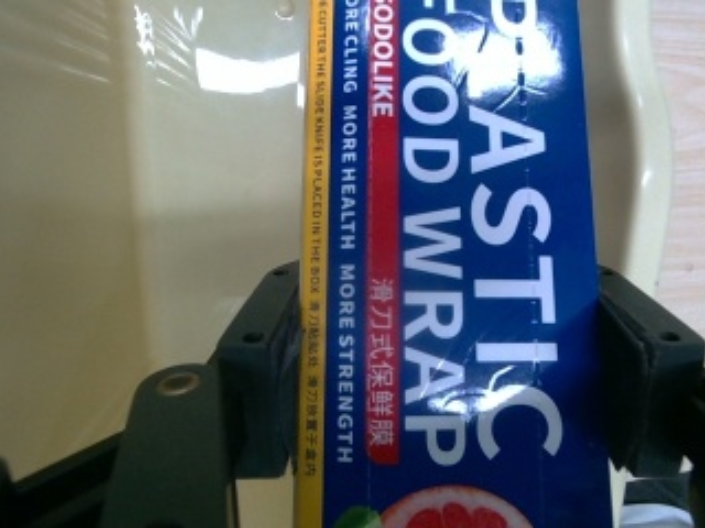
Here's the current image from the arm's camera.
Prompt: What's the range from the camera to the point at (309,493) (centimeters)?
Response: 7.8 centimeters

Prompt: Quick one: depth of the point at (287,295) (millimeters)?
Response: 85 millimeters

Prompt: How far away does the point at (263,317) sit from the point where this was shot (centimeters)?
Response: 7.8 centimeters

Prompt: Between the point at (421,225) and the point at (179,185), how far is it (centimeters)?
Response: 17.4 centimeters

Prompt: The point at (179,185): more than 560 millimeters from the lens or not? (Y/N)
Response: N

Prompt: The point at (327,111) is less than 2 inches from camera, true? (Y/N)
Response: N

